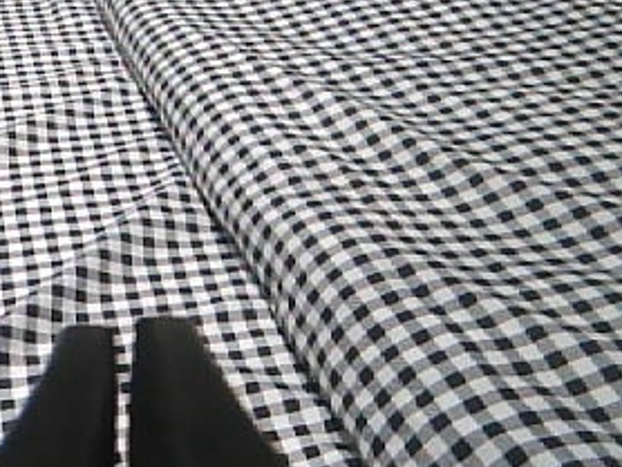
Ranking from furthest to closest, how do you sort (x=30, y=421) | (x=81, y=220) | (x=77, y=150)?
(x=77, y=150), (x=81, y=220), (x=30, y=421)

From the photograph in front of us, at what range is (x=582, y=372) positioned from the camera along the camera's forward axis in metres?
0.679

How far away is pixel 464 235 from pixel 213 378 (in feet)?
2.326

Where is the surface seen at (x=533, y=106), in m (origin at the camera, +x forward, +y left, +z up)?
(0.959, -0.182, 0.107)

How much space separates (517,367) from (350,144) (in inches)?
11.08

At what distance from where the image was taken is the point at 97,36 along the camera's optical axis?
1237 millimetres

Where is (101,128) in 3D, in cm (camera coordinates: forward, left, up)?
(105.5, 20.0, 10.0)

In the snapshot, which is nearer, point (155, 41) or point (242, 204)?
point (242, 204)

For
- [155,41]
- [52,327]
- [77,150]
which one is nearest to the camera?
[52,327]

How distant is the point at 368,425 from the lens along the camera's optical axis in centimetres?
69.4

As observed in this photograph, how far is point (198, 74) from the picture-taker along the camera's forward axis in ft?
3.322

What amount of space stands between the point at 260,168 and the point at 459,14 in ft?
1.133

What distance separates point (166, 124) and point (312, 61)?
0.149 m

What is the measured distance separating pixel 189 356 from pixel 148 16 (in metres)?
1.059

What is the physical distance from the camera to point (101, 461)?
0.311ft

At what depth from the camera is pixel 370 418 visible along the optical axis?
69.5 cm

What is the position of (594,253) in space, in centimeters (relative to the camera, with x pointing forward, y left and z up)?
(78.4, -18.4, -1.1)

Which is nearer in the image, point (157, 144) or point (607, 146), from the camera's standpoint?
point (607, 146)

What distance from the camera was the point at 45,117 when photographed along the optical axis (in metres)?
1.071

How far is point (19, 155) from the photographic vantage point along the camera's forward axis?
1.005m

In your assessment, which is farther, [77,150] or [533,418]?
[77,150]

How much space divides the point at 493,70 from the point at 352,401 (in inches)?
16.42

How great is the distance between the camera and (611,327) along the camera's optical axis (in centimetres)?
70.8
